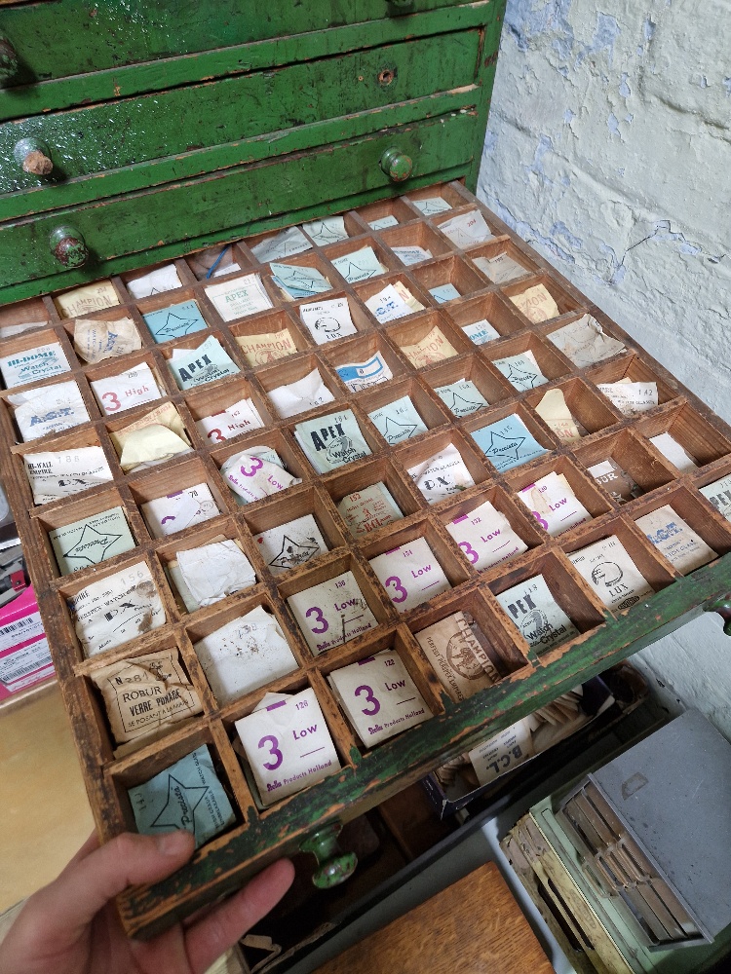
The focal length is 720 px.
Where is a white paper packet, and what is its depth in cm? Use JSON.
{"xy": [378, 697], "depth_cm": 32.4}
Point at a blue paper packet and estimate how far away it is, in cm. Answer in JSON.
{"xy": [183, 800], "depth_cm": 30.6}
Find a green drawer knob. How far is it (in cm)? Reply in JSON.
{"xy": [329, 857], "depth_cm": 30.4}
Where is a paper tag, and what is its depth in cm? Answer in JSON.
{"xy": [288, 746], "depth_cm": 31.3}
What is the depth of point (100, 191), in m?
0.421
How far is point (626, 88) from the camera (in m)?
0.423
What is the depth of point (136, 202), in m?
0.437
